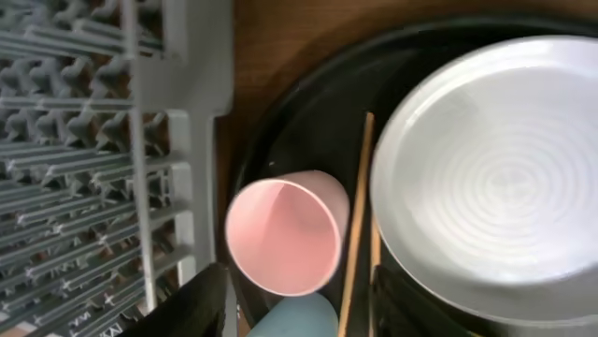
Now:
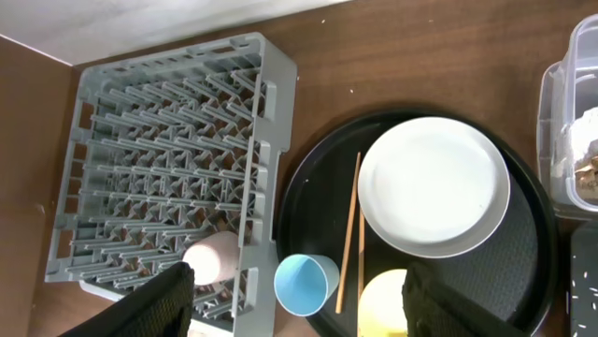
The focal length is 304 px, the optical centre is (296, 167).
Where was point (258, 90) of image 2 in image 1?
out of view
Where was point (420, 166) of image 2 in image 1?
[497, 144]
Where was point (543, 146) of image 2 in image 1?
out of view
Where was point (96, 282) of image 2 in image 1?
out of view
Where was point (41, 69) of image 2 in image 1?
out of view
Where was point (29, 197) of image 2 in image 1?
out of view
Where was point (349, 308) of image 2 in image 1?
out of view
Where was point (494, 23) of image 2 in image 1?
out of view
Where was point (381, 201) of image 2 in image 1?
[413, 208]
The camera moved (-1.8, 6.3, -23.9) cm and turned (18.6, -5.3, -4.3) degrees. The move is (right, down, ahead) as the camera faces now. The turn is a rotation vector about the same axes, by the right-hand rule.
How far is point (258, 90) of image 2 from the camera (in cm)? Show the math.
Match in image 1: out of view, so can't triangulate
Depth ~ 45.2 cm
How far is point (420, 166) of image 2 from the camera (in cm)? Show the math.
Match in image 1: (497, 144)
Lens distortion: small
With the camera's turn undone = (497, 144) rotated by (-18.6, 5.3, 4.3) degrees = (547, 265)
Parallax in x = 547 - 420 = 127 px
Pixels from centre = 547 - 296 = 251 px
Depth = (focal length * move right - pixels from centre * move ahead) / parallax = (304 * (-1.8) - 251 * (-23.9)) / 127 = (-547.2 - (-5998.9)) / 127 = 5451.7 / 127 = 42.9 cm
